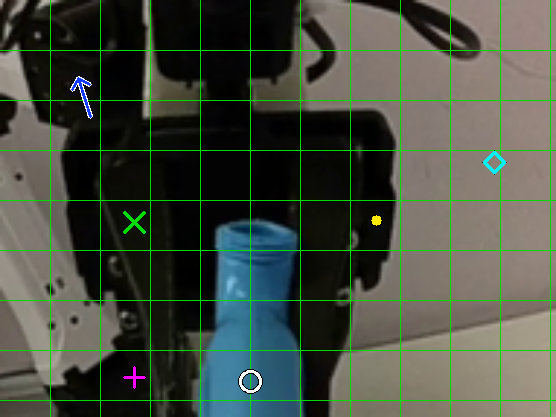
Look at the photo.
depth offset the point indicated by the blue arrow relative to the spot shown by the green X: 4.6 inches.
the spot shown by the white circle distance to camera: 5.5 inches.
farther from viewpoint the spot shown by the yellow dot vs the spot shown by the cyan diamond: The spot shown by the cyan diamond.
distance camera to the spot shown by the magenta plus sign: 21.8 inches.
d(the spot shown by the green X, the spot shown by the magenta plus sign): 15.4 inches.
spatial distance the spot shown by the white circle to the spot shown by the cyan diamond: 24.8 inches.
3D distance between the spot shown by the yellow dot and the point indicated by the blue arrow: 5.8 inches.
